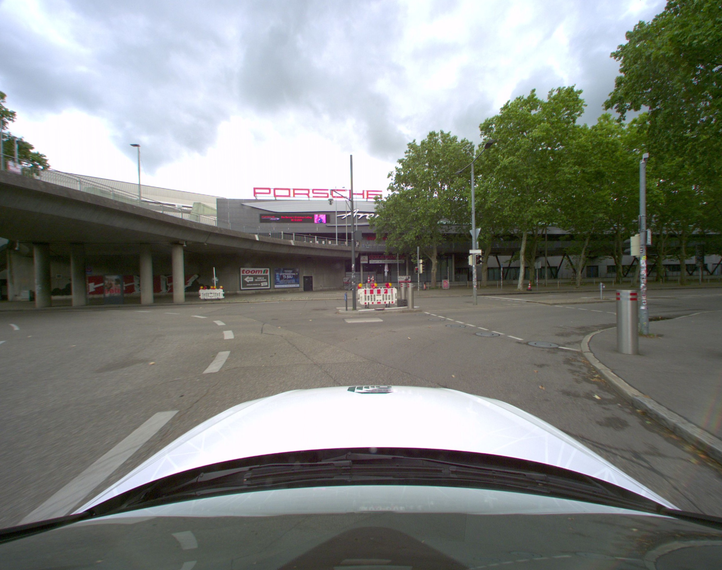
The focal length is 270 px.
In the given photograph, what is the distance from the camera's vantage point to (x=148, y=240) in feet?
73.4

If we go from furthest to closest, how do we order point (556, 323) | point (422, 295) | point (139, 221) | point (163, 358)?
point (422, 295)
point (139, 221)
point (556, 323)
point (163, 358)

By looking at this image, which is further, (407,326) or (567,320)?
(567,320)

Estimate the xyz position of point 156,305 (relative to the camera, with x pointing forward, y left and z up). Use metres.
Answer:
(22.38, 17.34, -1.78)

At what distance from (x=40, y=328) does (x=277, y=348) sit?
1101cm

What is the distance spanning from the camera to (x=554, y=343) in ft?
22.1

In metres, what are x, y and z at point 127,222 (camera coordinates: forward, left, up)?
(17.83, 15.77, 3.97)

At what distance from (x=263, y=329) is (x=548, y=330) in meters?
9.24

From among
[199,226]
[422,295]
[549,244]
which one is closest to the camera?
[199,226]

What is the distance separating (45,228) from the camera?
57.2 feet

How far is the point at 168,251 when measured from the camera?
28243 mm

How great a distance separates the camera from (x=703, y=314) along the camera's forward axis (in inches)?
412

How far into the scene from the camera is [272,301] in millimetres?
23759

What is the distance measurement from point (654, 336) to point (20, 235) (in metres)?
34.2

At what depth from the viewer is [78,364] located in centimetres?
531

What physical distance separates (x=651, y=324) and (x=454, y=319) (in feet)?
20.2

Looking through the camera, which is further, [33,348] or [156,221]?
[156,221]

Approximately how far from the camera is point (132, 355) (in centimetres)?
600

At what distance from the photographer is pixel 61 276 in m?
29.5

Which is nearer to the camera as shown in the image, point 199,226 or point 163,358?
point 163,358

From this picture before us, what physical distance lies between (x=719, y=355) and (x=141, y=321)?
1781 cm

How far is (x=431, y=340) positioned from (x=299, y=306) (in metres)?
12.8

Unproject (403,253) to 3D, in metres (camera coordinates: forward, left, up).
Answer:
(38.66, -5.29, 4.27)
